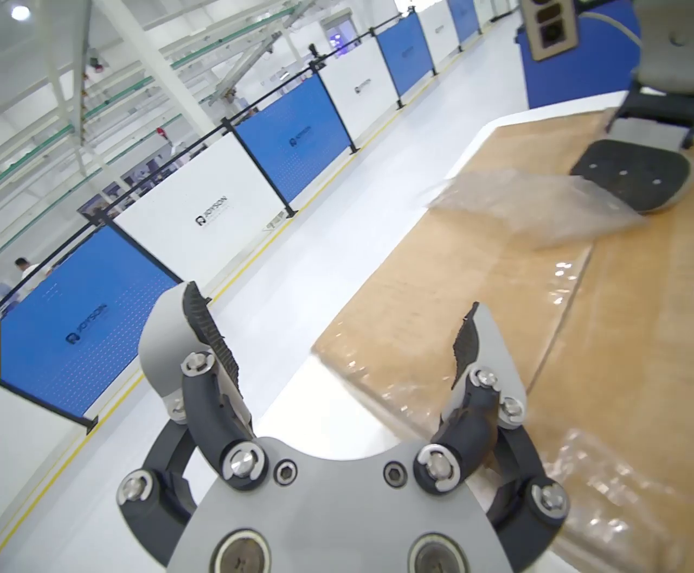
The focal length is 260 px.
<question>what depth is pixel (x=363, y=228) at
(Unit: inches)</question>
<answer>approx. 79.9 in</answer>
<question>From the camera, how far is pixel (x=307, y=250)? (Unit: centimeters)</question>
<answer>approx. 226.1 cm</answer>
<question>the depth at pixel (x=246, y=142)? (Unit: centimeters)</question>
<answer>approx. 255.9 cm</answer>
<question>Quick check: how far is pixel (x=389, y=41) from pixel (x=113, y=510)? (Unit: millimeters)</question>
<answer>approx. 5501 mm</answer>
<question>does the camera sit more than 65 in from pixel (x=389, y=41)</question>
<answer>yes</answer>
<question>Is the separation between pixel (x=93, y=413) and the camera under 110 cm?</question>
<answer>no</answer>
